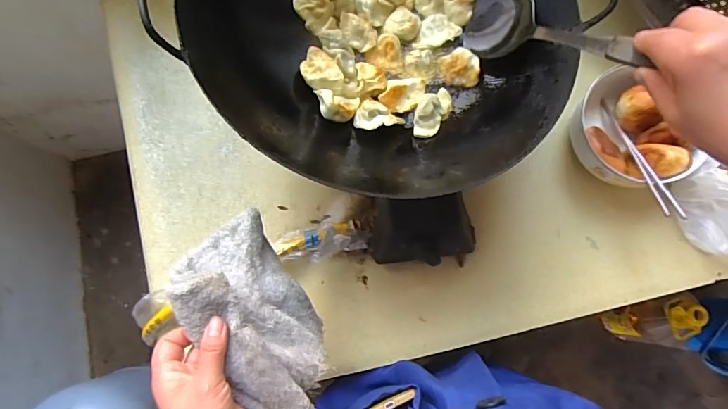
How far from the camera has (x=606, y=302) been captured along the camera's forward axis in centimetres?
64.3

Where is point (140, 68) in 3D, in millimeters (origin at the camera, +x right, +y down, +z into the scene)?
(-359, -218, 706)

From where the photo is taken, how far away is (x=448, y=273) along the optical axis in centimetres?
65.8

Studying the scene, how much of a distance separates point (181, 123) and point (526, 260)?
0.580 meters

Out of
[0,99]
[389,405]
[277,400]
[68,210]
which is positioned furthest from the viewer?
[68,210]

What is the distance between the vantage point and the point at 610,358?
125.5cm

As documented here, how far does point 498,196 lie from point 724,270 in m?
0.328

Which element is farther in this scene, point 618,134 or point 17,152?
point 17,152

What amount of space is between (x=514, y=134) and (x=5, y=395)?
117.1 centimetres

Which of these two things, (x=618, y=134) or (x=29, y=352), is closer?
(x=618, y=134)

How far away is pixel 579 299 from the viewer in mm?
644

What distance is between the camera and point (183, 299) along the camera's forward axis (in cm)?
38.9

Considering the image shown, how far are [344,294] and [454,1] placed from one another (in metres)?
0.430

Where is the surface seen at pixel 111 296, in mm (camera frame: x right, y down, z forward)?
(-777, 281, 1349)

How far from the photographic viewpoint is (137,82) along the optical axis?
70.4 cm

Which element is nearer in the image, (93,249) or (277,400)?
(277,400)

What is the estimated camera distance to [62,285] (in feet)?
3.923

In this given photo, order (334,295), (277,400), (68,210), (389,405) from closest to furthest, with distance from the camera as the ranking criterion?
(277,400) → (389,405) → (334,295) → (68,210)

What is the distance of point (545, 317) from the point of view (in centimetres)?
63.7

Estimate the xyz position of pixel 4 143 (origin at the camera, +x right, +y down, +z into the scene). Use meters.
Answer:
(-0.883, -0.149, 1.075)

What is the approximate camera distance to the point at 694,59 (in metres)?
0.292

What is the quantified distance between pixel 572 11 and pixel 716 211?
1.158 ft

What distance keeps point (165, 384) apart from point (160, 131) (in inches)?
17.62
